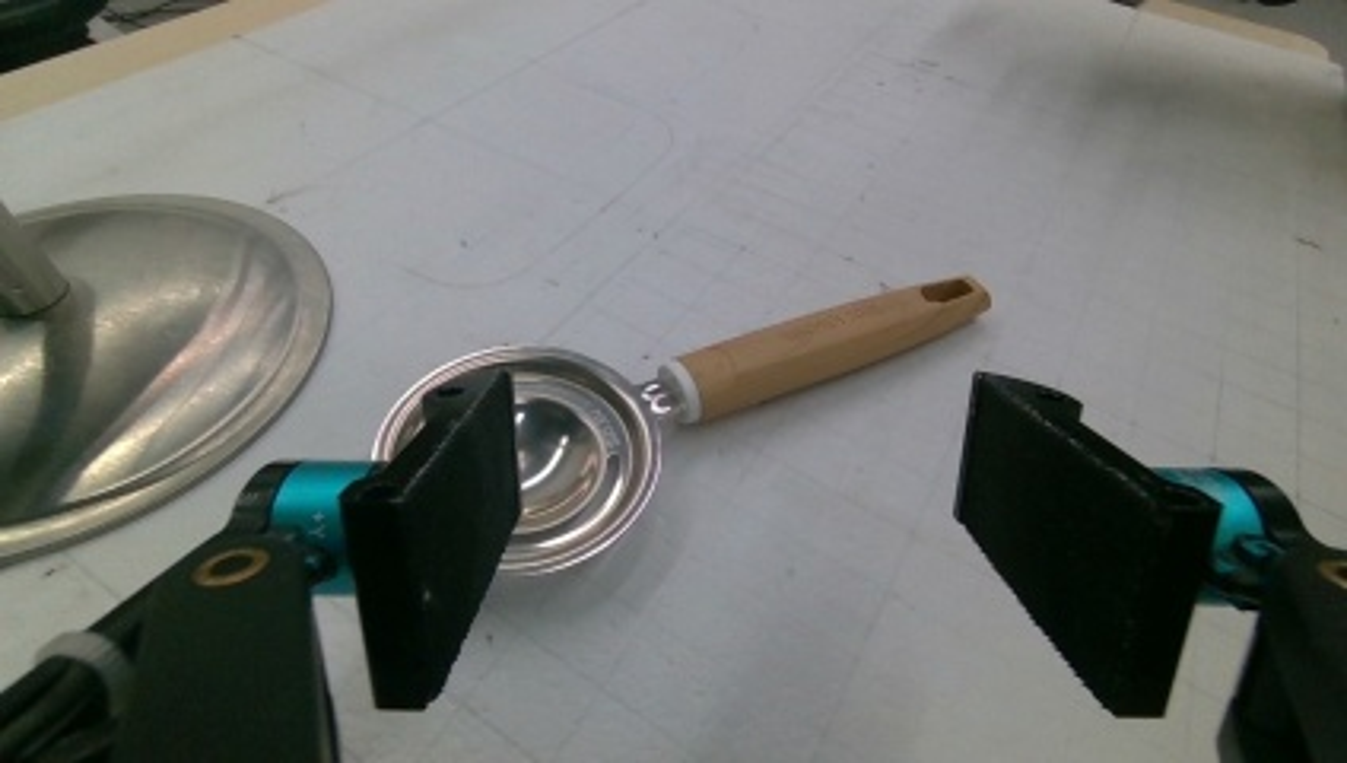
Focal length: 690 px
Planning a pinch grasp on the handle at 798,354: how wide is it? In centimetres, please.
around 2.0 centimetres
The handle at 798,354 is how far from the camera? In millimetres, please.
around 205 millimetres
